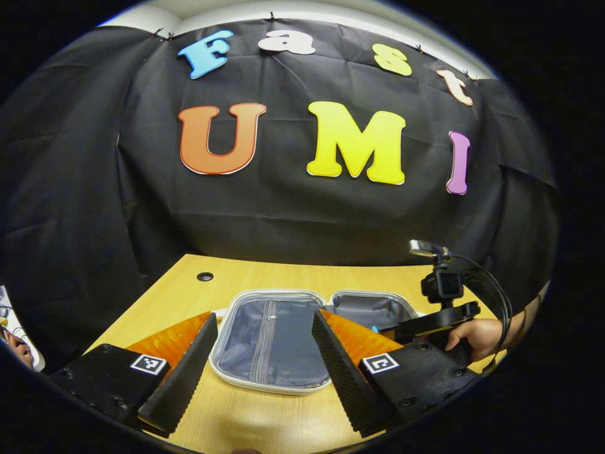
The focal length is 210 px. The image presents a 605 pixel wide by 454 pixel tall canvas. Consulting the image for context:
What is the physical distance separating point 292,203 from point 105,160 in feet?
2.142

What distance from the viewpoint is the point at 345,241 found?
2.146 ft

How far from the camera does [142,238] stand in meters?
0.572

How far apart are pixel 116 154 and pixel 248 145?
1.535ft

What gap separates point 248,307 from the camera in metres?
0.365

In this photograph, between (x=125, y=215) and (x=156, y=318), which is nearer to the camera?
(x=156, y=318)

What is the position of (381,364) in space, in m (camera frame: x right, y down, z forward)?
(0.039, 0.068, 0.064)

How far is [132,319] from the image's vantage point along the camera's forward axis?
26.4 centimetres

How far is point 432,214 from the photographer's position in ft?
2.093

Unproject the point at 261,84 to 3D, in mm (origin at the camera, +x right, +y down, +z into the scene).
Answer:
(-106, -533, 491)

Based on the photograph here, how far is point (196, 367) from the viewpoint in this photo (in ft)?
0.239

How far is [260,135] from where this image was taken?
1.792 feet

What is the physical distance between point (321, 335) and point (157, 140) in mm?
737

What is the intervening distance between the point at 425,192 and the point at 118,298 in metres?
1.200

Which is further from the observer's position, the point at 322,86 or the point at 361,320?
the point at 322,86

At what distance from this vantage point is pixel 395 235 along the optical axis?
657 millimetres

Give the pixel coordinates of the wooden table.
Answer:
(245,422)

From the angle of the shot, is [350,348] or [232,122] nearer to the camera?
[350,348]
